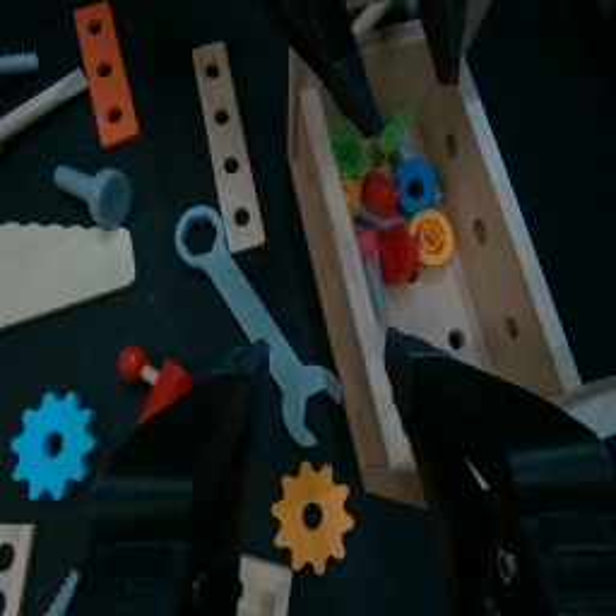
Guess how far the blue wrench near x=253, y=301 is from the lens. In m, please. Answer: Around 0.25 m.
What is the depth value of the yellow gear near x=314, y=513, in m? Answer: Around 0.24 m.
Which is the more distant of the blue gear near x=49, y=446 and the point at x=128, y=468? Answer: The blue gear near x=49, y=446.
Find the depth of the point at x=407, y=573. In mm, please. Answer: Around 231 mm.
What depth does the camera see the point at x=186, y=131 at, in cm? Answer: Around 29 cm.
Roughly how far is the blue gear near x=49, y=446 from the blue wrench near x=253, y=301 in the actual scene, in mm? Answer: Around 141 mm.
